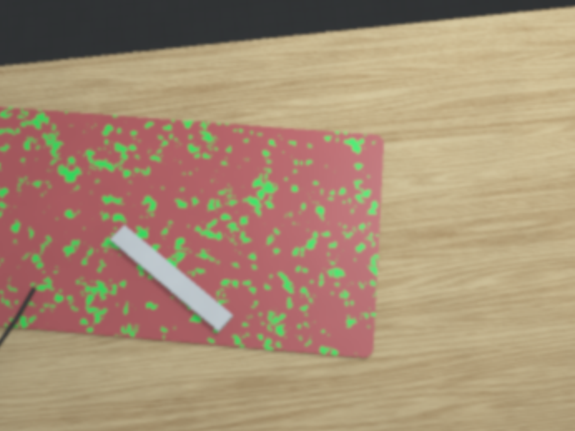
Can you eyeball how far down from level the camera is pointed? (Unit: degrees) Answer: 67
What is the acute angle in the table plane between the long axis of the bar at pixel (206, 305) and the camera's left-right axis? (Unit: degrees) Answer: 40
